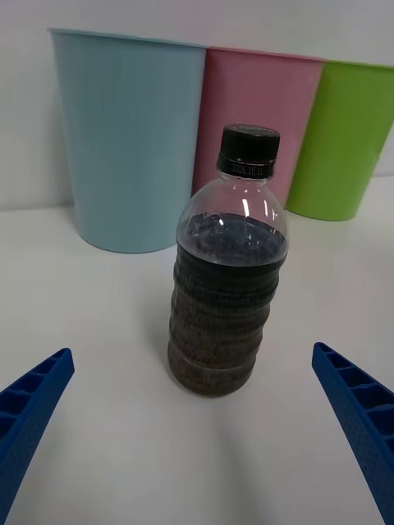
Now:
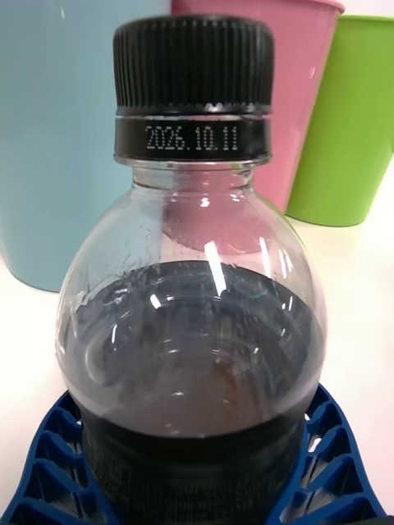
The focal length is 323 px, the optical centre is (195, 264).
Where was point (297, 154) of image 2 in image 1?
[295, 161]
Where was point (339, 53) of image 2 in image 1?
[330, 87]
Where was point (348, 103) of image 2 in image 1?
[338, 123]
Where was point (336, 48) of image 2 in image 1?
[329, 83]
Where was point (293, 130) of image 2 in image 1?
[291, 143]
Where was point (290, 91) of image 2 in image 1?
[289, 116]
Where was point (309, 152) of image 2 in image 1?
[308, 160]
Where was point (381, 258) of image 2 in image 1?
[361, 244]
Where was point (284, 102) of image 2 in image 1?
[284, 124]
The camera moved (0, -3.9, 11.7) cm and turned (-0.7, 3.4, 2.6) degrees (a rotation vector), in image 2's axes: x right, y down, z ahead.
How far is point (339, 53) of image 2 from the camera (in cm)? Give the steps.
In image 1: (330, 87)
Lens distortion: small
Without the rotation = (330, 87) rotated by (0.7, -3.4, -2.6) degrees = (301, 80)
Parallax in x = 301 − 339 = -38 px
Pixels from centre = 301 − 195 = 106 px
Depth = (focal length × move right − pixels from centre × move ahead) ÷ parallax = (323 × 0 − 106 × 11.7) ÷ (-38) = (0 − 1240.2) ÷ (-38) = -1240.2 ÷ (-38) = 32.6 cm
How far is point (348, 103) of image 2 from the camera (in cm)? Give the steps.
In image 1: (338, 123)
Lens distortion: small
Without the rotation = (338, 123) rotated by (0.7, -3.4, -2.6) degrees = (310, 116)
Parallax in x = 310 − 348 = -38 px
Pixels from centre = 310 − 195 = 115 px
Depth = (focal length × move right − pixels from centre × move ahead) ÷ parallax = (323 × 0 − 115 × 11.7) ÷ (-38) = (0 − 1345.5) ÷ (-38) = -1345.5 ÷ (-38) = 35.4 cm
